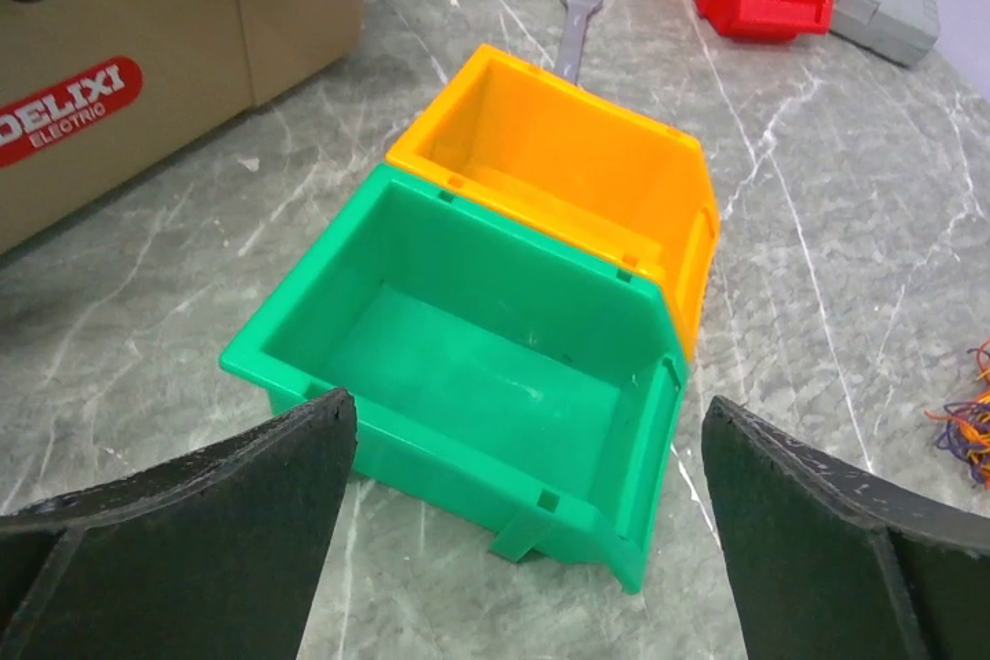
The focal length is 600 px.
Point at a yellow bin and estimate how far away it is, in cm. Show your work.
Position in the image: (580, 168)
Edge pixels: (445, 87), (710, 261)
Apparent size = sqrt((710 - 445)^2 + (261 - 87)^2) = 317 px
Actual size: about 17.9 cm
Depth = focal length * actual size / apparent size = 600 * 17.9 / 317 = 33.9 cm
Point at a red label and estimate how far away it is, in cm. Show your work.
Position in the image: (50, 116)
Edge pixels: (44, 89), (66, 138)
Apparent size = sqrt((66 - 44)^2 + (138 - 89)^2) = 54 px
Actual size: about 2.2 cm
Depth = focal length * actual size / apparent size = 600 * 2.2 / 54 = 24.4 cm
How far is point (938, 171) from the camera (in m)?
0.564
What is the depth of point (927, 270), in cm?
47.4
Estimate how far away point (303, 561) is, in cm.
11.7
